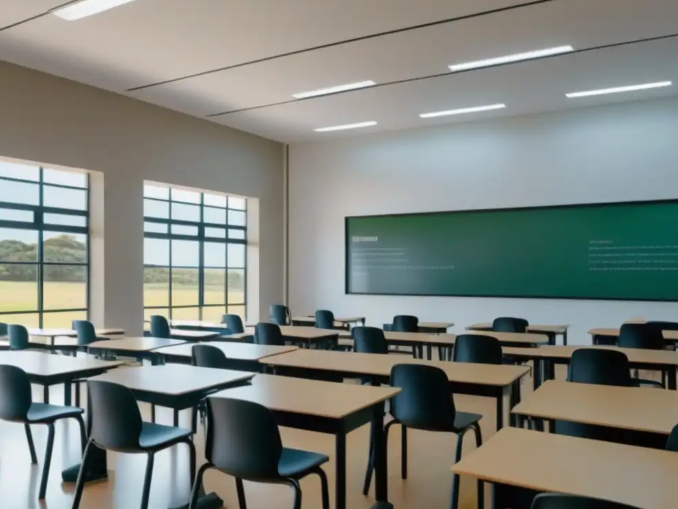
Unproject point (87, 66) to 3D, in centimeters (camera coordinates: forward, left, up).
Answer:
(695, 302, 226)

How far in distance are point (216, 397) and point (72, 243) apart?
6.35m

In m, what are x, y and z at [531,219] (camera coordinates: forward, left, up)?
(8.92, -2.98, 0.53)

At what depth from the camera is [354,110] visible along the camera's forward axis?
8.78 m

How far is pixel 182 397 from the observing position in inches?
116

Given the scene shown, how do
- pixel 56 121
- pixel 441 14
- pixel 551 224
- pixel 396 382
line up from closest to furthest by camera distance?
pixel 396 382
pixel 441 14
pixel 56 121
pixel 551 224

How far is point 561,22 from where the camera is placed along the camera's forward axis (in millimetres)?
5668

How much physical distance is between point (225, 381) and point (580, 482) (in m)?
1.93

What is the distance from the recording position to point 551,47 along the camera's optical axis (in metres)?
6.34

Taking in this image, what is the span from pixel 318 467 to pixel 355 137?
861 cm

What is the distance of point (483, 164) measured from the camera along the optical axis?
30.6ft

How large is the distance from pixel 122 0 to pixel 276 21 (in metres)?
1.41

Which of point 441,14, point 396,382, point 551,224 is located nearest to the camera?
point 396,382

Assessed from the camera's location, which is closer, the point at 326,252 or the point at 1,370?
the point at 1,370

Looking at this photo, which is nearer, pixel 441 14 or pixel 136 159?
pixel 441 14

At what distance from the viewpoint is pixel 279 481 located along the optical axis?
2.32 meters

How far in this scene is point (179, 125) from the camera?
29.8 feet

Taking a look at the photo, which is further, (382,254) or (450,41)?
(382,254)

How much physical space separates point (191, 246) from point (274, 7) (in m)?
5.17

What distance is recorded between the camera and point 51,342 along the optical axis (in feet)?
19.9

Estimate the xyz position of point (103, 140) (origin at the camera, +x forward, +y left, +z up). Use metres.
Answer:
(7.93, 3.23, 1.56)

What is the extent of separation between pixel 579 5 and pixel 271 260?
23.0ft

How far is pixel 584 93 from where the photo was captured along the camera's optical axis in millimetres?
7915
